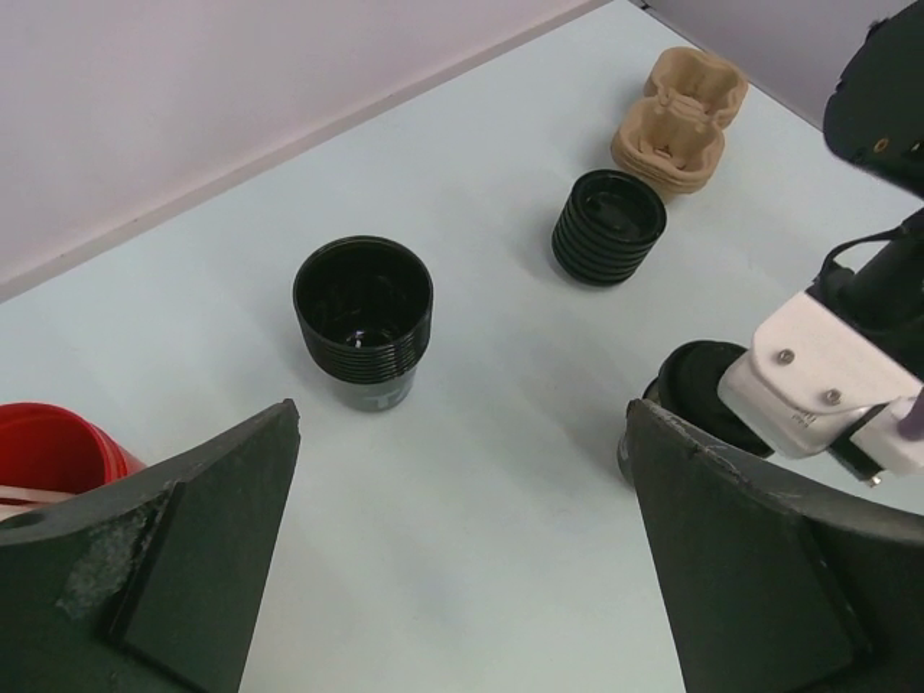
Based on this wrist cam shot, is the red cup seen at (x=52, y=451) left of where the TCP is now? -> yes
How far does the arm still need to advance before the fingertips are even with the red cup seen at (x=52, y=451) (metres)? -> 0.086
